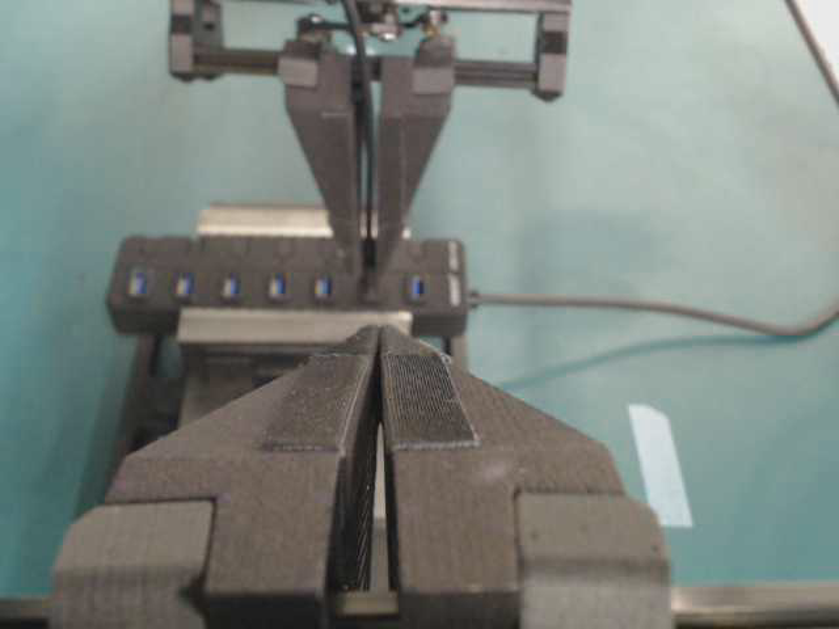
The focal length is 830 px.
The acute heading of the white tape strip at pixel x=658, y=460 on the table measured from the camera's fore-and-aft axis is 8°.
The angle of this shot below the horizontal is 53°.
